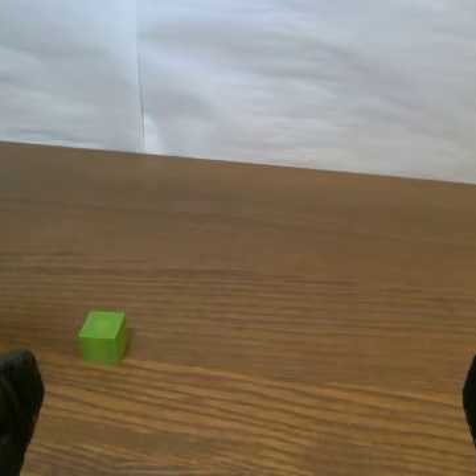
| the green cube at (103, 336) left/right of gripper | left |
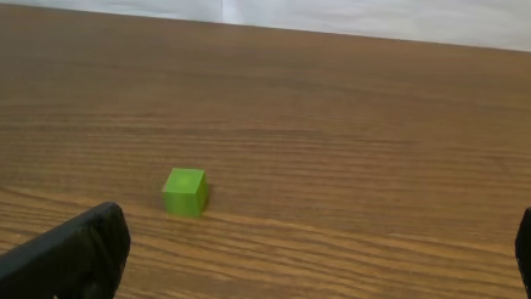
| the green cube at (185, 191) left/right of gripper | left |
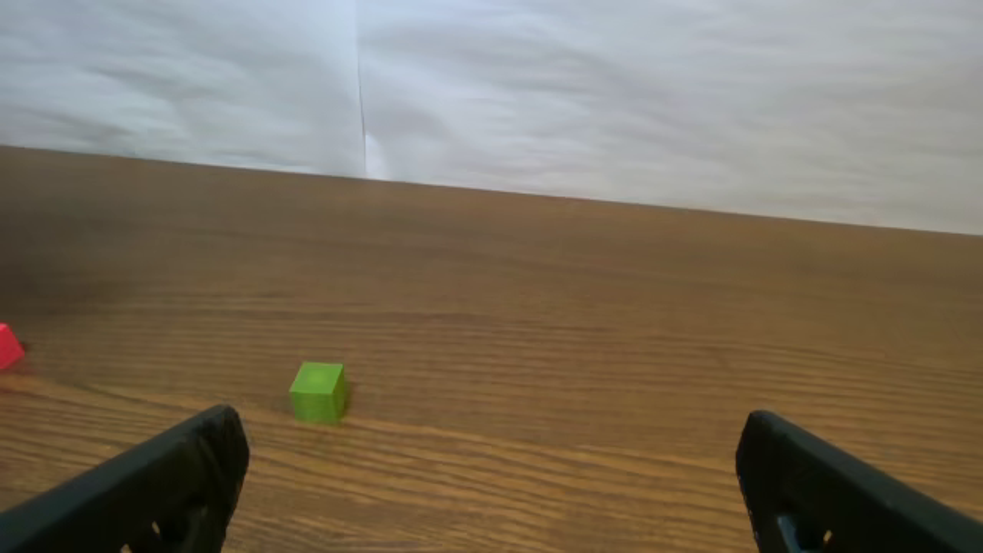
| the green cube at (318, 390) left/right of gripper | left |
